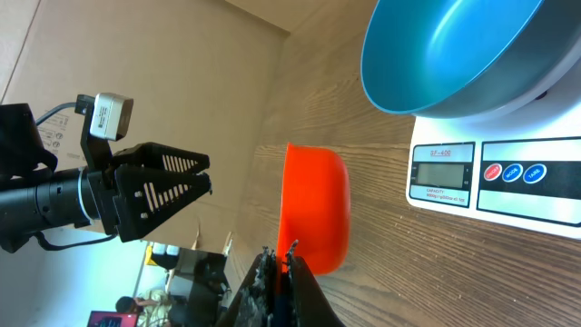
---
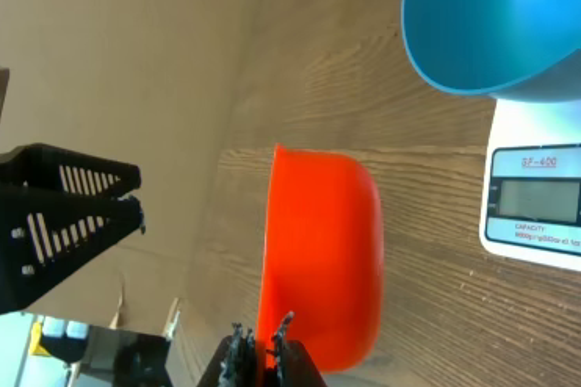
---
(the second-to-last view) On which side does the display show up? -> right
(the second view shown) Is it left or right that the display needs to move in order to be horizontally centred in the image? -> left
